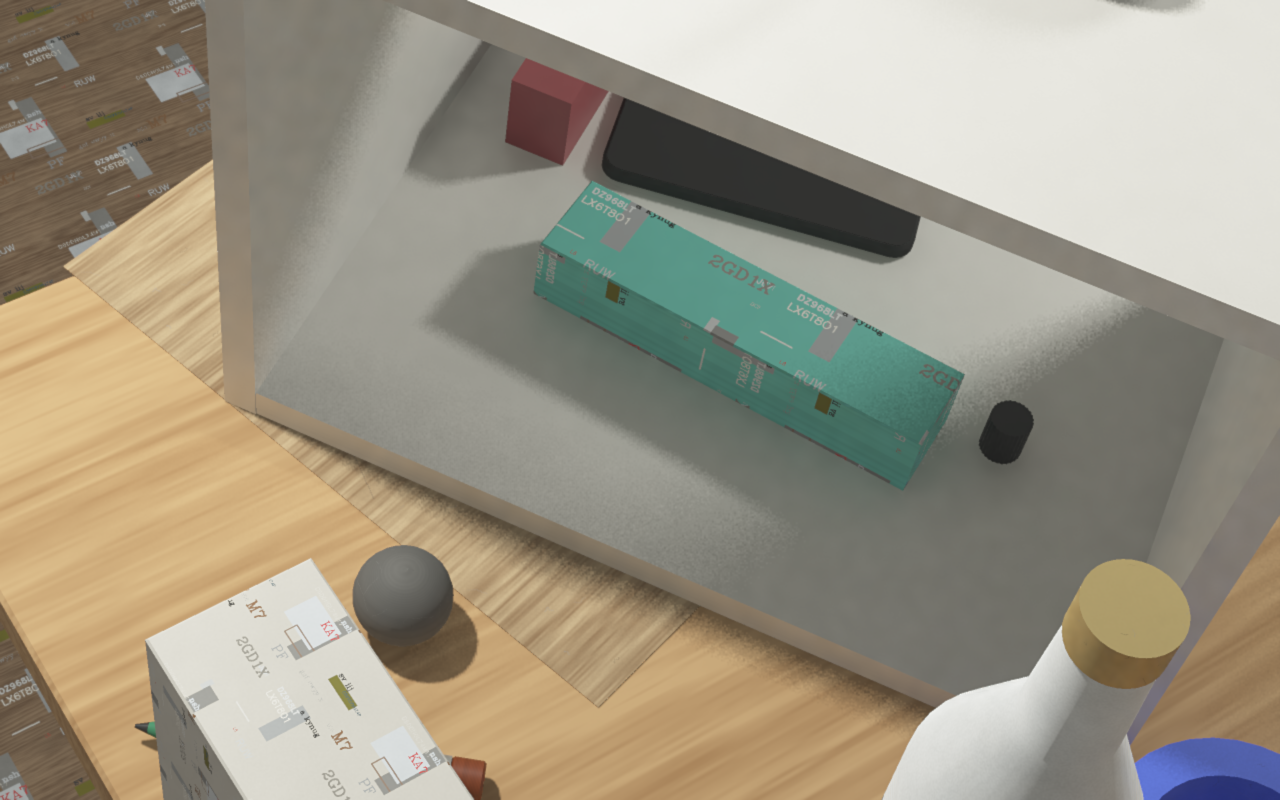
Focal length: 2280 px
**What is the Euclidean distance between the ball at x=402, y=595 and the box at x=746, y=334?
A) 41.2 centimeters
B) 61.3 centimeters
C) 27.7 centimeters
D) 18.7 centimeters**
D

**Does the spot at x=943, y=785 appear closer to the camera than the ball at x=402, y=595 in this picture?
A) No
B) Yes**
B

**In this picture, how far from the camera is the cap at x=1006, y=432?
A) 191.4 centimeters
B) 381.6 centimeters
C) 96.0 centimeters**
C

